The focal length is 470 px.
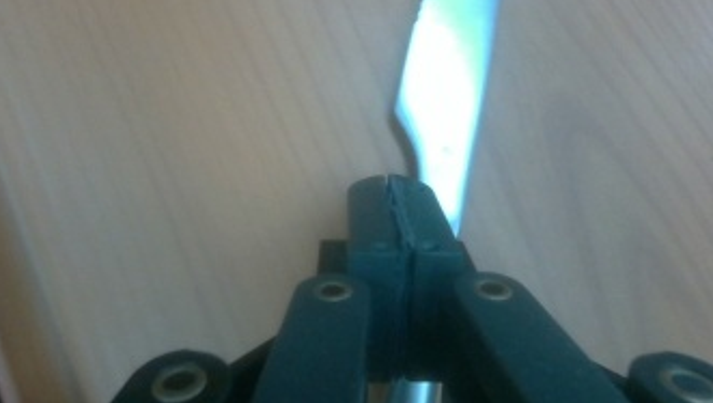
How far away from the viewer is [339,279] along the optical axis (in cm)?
7.3

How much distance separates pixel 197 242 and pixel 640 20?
0.448ft

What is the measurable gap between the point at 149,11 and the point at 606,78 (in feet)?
0.410

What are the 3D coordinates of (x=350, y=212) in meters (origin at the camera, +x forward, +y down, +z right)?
(0.086, 0.002, -0.001)

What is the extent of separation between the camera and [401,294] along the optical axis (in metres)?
0.077

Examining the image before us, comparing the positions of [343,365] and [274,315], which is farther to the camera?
[274,315]

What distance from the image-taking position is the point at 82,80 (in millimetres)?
116

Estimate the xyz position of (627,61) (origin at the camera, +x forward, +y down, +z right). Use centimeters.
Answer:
(13.1, -3.9, 7.6)

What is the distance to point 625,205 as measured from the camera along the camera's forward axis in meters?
0.126

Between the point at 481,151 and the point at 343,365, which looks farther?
the point at 481,151

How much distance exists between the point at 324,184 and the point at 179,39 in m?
0.054

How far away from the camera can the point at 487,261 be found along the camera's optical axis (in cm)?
12.0

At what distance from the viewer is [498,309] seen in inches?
2.61

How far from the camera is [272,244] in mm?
116

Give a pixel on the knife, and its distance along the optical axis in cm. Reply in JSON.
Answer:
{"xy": [449, 61], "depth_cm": 12.4}

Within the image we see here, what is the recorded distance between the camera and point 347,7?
0.407 feet
